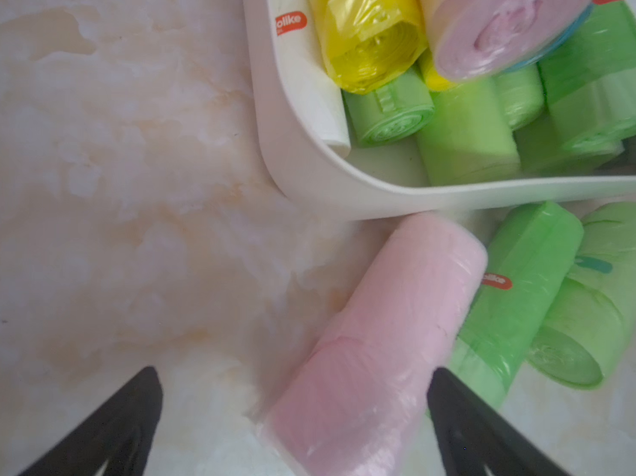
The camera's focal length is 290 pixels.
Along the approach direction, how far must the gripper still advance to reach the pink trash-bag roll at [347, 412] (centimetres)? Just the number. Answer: 0.7
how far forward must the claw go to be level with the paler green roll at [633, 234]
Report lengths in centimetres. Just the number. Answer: 10.0
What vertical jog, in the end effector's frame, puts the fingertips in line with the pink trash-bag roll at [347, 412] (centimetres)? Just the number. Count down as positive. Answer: 2.8
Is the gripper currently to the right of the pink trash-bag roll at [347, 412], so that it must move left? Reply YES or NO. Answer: NO.
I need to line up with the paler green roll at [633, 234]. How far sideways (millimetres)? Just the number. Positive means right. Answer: 221
